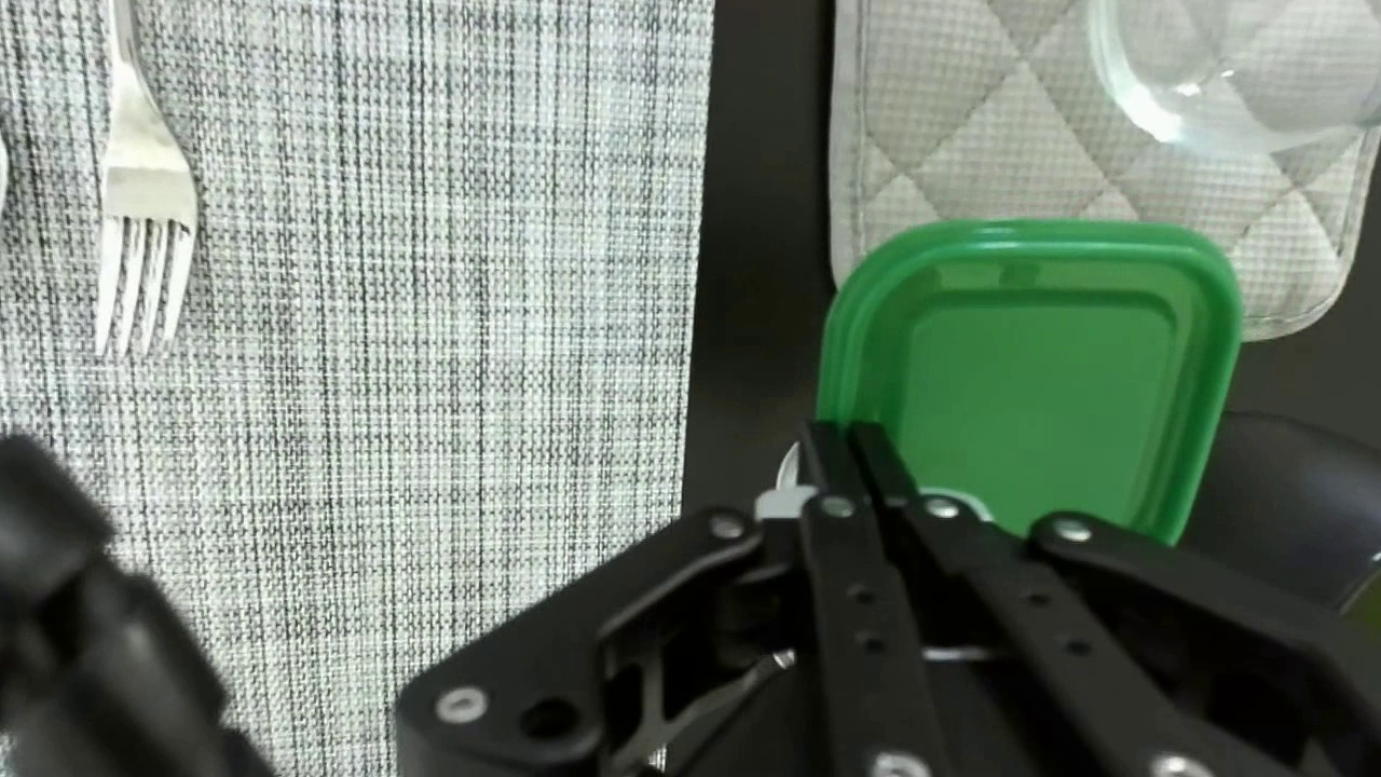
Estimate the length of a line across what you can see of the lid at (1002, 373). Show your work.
Physical size ≈ 8.4 cm
Edges: (821, 363), (1228, 386)
Apparent size = √((1228 - 821)² + (386 - 363)²) = 408 px
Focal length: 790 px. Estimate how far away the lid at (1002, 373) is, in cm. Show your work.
Distance = focal length × physical size / apparent size = 790 × 8.4 / 408 = 16.3 cm
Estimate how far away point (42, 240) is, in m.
0.213
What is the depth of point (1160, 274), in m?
0.153
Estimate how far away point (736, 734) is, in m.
0.084
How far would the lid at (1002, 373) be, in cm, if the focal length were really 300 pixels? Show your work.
Distance = focal length × physical size / apparent size = 300 × 8.4 / 408 = 6.2 cm
